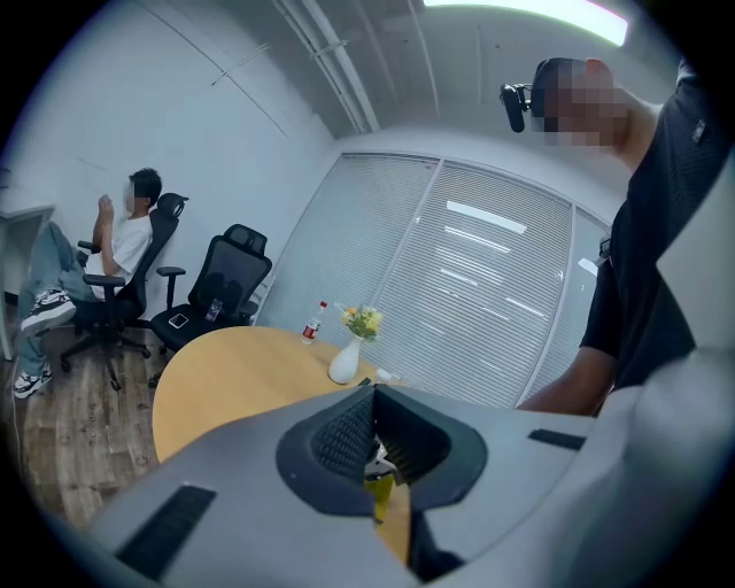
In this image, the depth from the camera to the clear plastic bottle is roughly 32.6 inches.
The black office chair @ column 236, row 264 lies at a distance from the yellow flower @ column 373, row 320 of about 45.5 inches.
